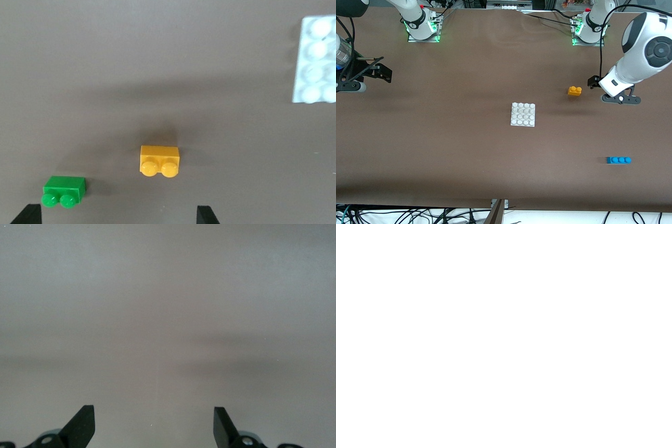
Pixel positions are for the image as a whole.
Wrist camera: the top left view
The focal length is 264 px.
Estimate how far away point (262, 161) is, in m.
0.447
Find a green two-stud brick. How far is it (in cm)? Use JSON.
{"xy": [64, 191], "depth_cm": 44.1}
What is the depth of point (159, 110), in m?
0.429
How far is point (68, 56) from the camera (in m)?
0.411
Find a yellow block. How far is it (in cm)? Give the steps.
Position in the image: (159, 160)
Endpoints: (139, 160), (179, 162)
Apparent span = sqrt((179 - 139)^2 + (162 - 160)^2) = 40 px
True span: about 6.3 cm
Distance from the camera = focal length * true span / apparent span = 264 * 6.3 / 40 = 41.6 cm
